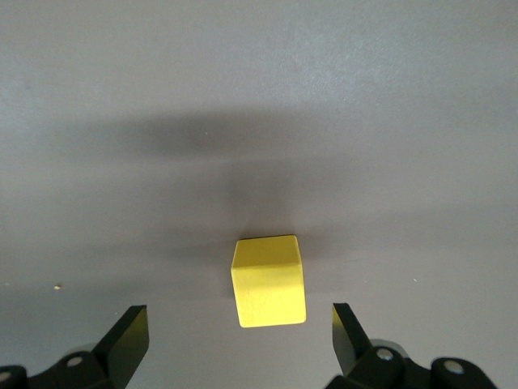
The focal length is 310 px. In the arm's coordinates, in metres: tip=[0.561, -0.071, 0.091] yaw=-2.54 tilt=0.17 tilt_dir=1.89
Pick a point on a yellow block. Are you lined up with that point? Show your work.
Yellow block: pixel (269, 280)
Going straight down, the gripper lands at: (250, 247)
Gap right in the image: about 0.014 m
Gap up in the image: about -0.016 m
Image right, in the arm's axes = (cos(yaw), sin(yaw)) = (cos(-2.54), sin(-2.54)) = (-0.824, -0.566)
Image up, in the arm's axes = (-sin(yaw), cos(yaw)) = (0.566, -0.824)
Move = gap right * image right + gap up * image up = 0.014 * (-0.824, -0.566) + (-0.016) * (0.566, -0.824) = (-0.021, 0.005) m
Goal = tip + move = (0.561, -0.071) + (-0.021, 0.005) = (0.540, -0.066) m
Distance to move = sqrt((-0.021)^2 + 0.005^2) = 0.022 m
Lined up (within 0.02 m)? 0.022 >= 0.02, so no
